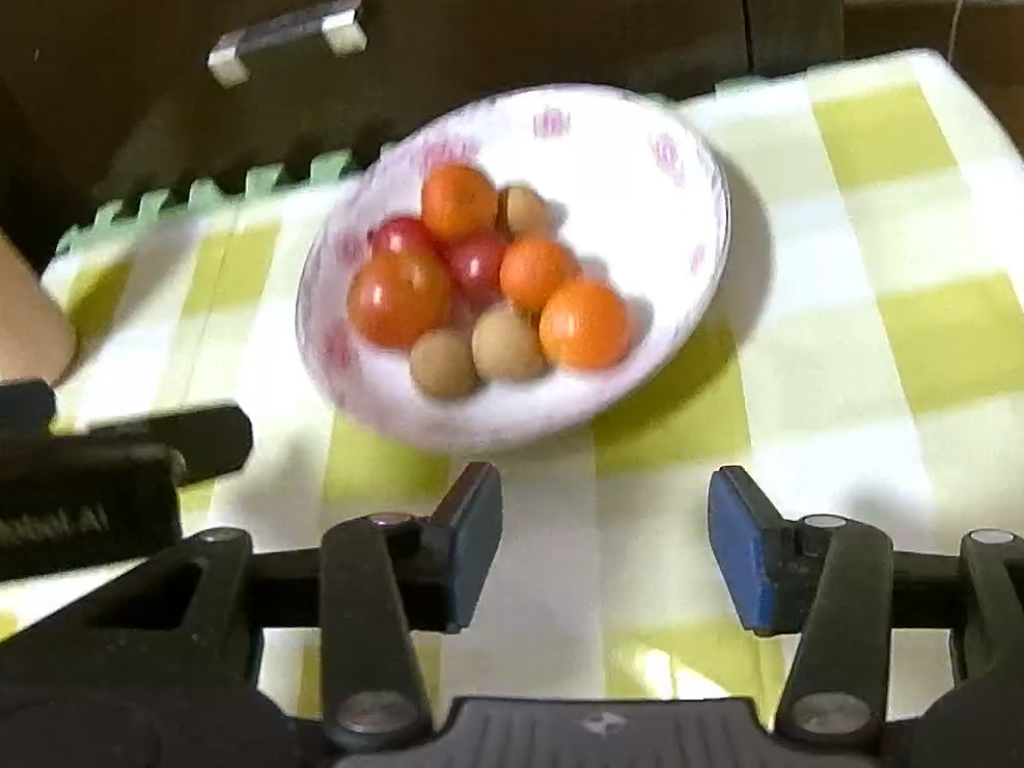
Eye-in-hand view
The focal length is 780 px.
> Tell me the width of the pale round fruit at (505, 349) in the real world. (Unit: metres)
About 0.025 m across.
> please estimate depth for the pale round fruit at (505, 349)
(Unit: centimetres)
28.3 cm or so.
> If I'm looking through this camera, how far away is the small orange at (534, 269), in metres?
The depth is 0.292 m.
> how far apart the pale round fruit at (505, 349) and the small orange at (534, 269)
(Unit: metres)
Somewhere around 0.033 m.
